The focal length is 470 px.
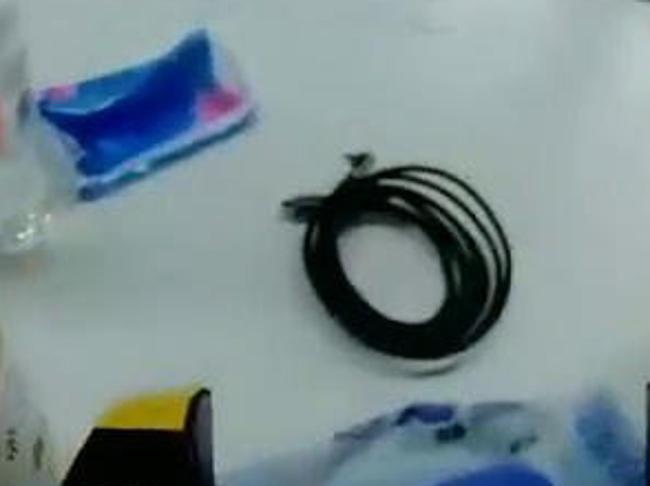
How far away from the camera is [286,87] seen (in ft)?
1.129

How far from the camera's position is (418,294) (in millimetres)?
239

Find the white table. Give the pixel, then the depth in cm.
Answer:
(547, 113), 39.2 cm

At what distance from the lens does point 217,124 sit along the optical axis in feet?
0.953

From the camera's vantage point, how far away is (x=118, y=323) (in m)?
0.200

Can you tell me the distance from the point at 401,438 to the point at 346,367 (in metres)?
0.041

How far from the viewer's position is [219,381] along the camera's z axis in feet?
0.632

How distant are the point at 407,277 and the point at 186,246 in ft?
0.381

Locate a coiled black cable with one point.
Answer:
(407,259)

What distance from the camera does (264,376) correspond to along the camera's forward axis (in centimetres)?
19.7

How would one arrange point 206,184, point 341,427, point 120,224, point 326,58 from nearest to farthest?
1. point 341,427
2. point 120,224
3. point 206,184
4. point 326,58

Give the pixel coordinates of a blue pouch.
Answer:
(138, 107)

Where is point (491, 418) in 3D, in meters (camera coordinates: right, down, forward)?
(0.069, 0.078, 0.186)

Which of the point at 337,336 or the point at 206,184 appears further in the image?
the point at 206,184

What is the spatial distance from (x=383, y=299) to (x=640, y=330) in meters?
0.164

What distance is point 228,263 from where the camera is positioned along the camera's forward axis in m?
0.232

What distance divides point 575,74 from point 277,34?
35.7 centimetres

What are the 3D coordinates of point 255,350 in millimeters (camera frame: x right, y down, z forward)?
(-32, 48, 205)

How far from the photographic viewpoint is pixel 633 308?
0.251m
